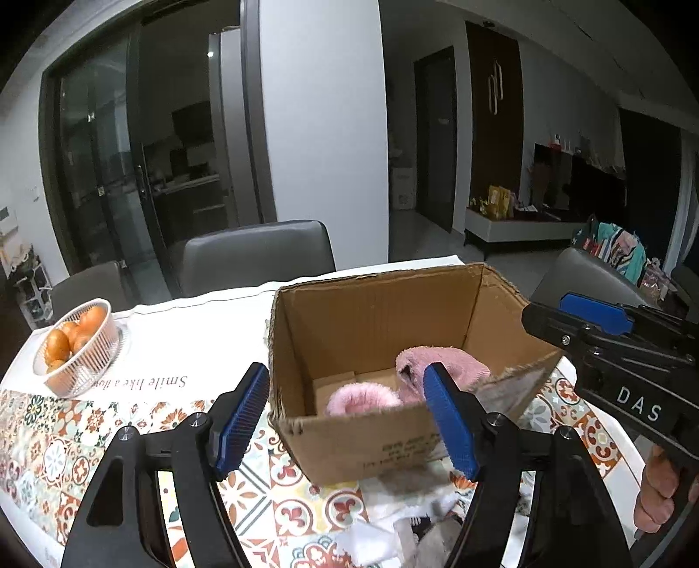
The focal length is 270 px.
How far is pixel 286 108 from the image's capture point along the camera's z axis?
1010 mm

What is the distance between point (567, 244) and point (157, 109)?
530.8cm

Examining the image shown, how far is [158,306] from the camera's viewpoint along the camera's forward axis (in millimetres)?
527

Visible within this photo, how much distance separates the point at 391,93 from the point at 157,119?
123.52 inches

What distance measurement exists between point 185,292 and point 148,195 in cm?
108.1

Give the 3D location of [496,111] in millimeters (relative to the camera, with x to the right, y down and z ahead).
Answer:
(1355, -1673, 1707)

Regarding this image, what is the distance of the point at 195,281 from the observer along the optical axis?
22.60 inches

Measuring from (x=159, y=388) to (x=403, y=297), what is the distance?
0.388 m

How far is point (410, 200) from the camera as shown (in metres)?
3.397

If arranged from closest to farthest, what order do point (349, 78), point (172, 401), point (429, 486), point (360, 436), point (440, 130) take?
point (360, 436)
point (429, 486)
point (172, 401)
point (349, 78)
point (440, 130)

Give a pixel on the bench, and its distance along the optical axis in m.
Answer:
(184,323), 0.470 m

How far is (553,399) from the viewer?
0.900 feet

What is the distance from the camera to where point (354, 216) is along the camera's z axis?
1.386 metres

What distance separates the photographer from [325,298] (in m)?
0.270

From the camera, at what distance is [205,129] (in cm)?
253.3

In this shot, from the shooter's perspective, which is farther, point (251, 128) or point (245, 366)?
point (251, 128)

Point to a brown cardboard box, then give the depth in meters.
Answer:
(376, 441), 0.168 meters

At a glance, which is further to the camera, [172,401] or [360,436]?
[172,401]

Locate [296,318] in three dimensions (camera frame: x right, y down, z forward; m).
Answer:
(-0.052, 0.022, 0.277)

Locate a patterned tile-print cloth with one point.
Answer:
[66, 441]
